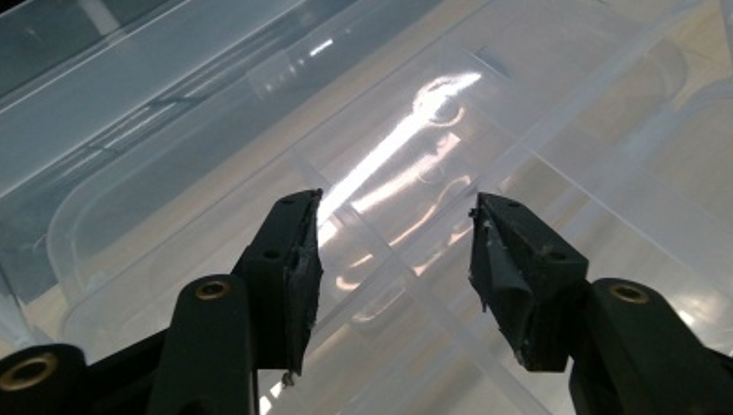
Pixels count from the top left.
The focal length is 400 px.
Do you think pixel x=443, y=55 or pixel x=315, y=386 is closer to the camera?
pixel x=315, y=386
Relative to the camera, is pixel x=452, y=304 farther off than pixel x=584, y=116?
no
Depth to pixel x=320, y=116, please.
approximately 12.6 inches
Estimate how far from the lens pixel x=306, y=46 is.
approximately 13.9 inches
From where this photo was taken, how far away is pixel x=589, y=31?
approximately 13.7 inches
